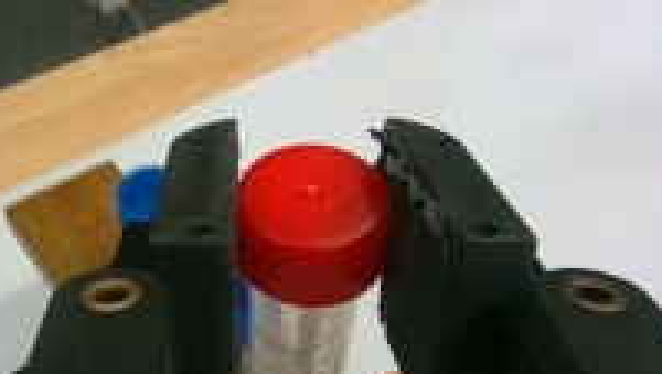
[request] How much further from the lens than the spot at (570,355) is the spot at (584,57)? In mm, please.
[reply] 362 millimeters
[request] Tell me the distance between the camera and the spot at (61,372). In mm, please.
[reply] 58 millimeters
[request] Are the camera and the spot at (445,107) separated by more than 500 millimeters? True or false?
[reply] false
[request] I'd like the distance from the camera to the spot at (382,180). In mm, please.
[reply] 92 millimeters
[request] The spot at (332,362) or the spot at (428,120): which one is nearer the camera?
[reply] the spot at (332,362)
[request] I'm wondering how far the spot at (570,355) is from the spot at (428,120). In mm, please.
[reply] 314 millimeters
